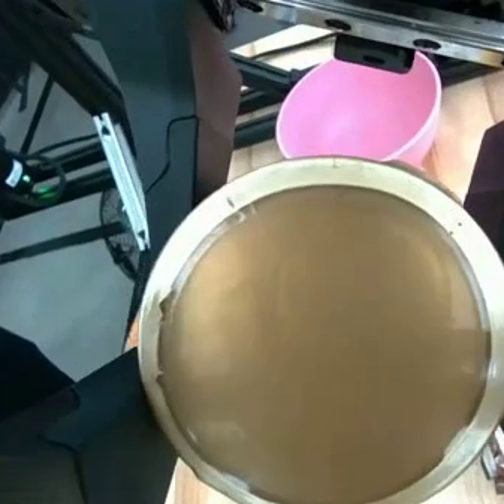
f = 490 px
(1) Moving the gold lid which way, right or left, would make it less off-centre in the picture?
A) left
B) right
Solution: A) left
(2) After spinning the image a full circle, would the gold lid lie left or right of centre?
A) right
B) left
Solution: A) right
